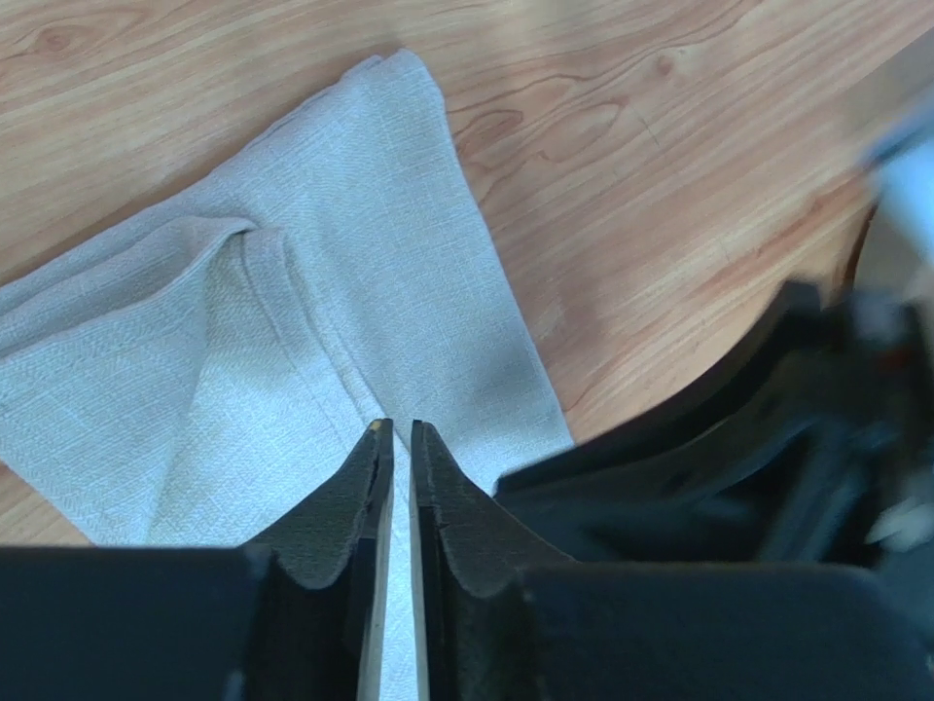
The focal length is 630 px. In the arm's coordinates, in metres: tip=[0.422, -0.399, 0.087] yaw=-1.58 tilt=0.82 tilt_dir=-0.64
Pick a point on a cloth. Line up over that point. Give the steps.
Cloth: at (173, 373)
Spot straight below the gripper: (294, 373)
Offset right in the picture ≈ -0.038 m
Offset up in the picture ≈ 0.007 m
Picture right, in the arm's axes = (cos(yaw), sin(yaw)) = (cos(-1.58), sin(-1.58)) = (-0.009, -1.000)
Picture up, in the arm's axes = (-sin(yaw), cos(yaw)) = (1.000, -0.009)
Move = offset right × picture right + offset up × picture up = -0.038 × (-0.009, -1.000) + 0.007 × (1.000, -0.009) = (0.007, 0.038) m
Goal = tip + move = (0.422, -0.399) + (0.007, 0.038) = (0.429, -0.361) m
Length of the move = √(0.007² + 0.038²) = 0.039 m
Lined up to begin with (within 0.02 m)? 0.039 ≥ 0.02, so no
